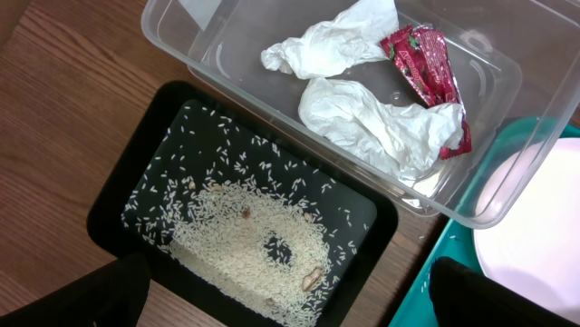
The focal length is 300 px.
Input: I need the red wrapper at x=415, y=46 at the pink plate at x=526, y=249. Do I move it left or right in the picture?
Output: right
Input: in the picture, is the pink plate at x=526, y=249 down or up relative to the red wrapper at x=415, y=46?
Output: down
